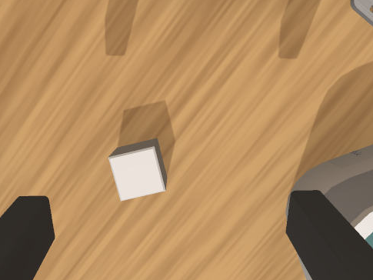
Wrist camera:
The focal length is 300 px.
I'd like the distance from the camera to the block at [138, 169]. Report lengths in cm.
Roughly 15.3 cm

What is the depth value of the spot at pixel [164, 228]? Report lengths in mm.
Roughly 186 mm

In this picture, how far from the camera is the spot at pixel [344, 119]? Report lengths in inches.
Roughly 6.9 in

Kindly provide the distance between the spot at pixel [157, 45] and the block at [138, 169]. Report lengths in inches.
Roughly 2.7 in

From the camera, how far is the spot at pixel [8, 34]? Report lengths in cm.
Roughly 16.1 cm

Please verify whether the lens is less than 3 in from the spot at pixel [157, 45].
No

